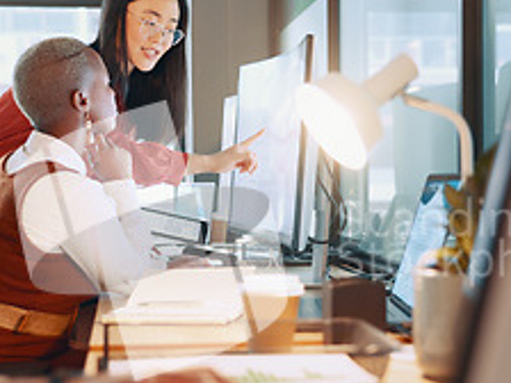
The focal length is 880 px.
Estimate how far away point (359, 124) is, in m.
0.986
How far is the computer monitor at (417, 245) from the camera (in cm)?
161.5
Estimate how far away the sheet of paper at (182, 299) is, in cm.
160.6
